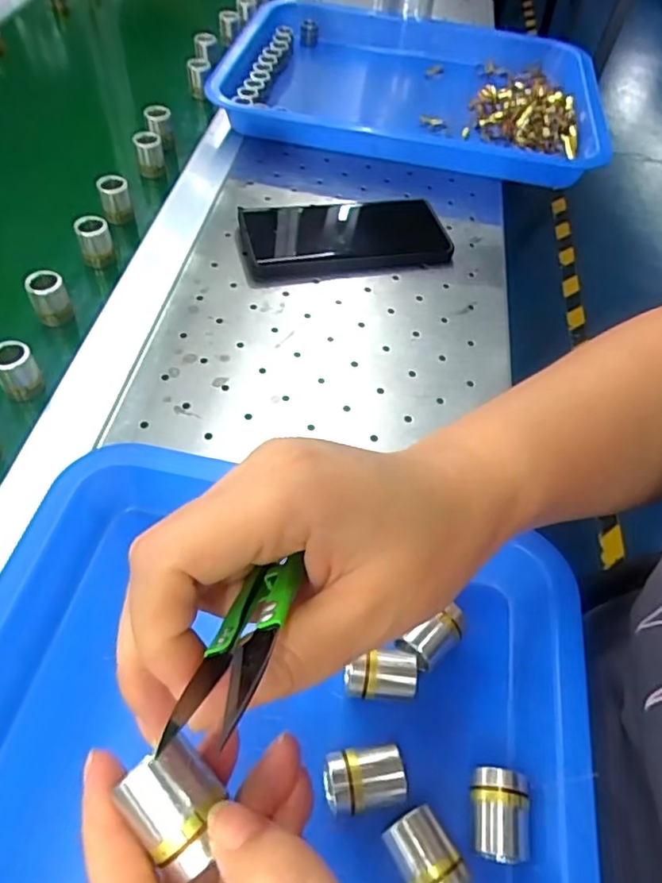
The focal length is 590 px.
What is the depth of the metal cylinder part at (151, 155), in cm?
53.3
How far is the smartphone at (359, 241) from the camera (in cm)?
48.4
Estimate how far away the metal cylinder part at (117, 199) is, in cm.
48.4
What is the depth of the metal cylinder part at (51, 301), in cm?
40.7
